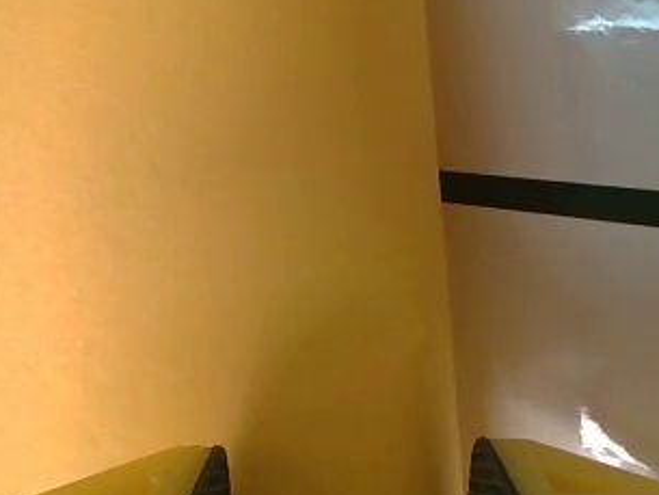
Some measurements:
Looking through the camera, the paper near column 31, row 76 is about 12 cm away.
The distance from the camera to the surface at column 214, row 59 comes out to 10 cm.
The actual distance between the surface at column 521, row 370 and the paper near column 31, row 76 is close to 8 cm.
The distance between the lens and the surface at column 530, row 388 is 11 cm.
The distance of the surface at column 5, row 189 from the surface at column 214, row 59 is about 4 cm.
